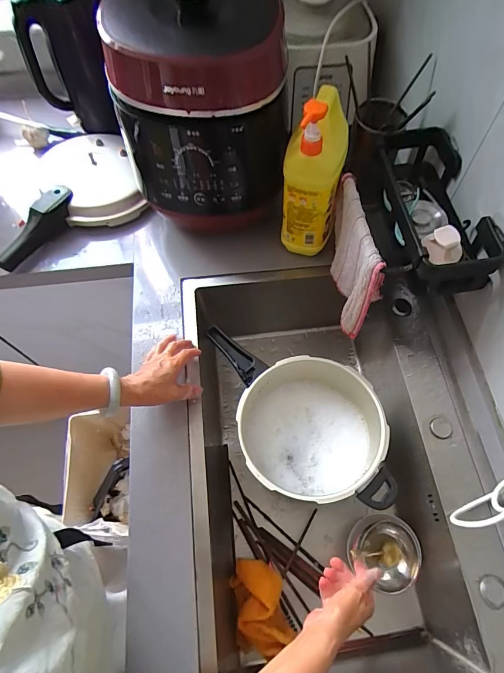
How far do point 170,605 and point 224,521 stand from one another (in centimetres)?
21.7

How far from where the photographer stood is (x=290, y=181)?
0.618 metres

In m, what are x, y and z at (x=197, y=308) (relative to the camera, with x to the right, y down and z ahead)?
(-0.105, -0.048, 0.749)

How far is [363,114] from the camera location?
0.759 metres

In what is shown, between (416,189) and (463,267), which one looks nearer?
(463,267)

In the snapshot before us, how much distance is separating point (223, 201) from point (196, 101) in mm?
150

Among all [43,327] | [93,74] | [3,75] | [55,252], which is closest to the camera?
[55,252]

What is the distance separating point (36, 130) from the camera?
0.957 metres

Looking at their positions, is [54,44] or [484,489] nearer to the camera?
[484,489]

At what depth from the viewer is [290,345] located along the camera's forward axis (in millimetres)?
856

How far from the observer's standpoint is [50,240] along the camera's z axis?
787mm

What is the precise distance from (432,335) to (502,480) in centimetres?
27.8

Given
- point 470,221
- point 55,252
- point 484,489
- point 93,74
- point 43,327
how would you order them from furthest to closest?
point 43,327
point 93,74
point 55,252
point 470,221
point 484,489

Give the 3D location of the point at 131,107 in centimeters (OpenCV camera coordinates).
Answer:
(-17.0, -32.5, 59.4)

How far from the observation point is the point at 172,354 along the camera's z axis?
0.587m

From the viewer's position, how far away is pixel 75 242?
79.4 centimetres

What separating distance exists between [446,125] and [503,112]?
14.6 cm

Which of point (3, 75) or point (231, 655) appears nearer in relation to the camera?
point (231, 655)

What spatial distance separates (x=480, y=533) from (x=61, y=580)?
541mm

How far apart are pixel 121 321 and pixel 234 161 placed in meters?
0.535

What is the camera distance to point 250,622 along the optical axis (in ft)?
1.739

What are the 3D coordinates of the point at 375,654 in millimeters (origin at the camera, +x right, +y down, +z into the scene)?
(208, 536, 509)

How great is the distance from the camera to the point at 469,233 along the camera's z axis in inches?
22.46
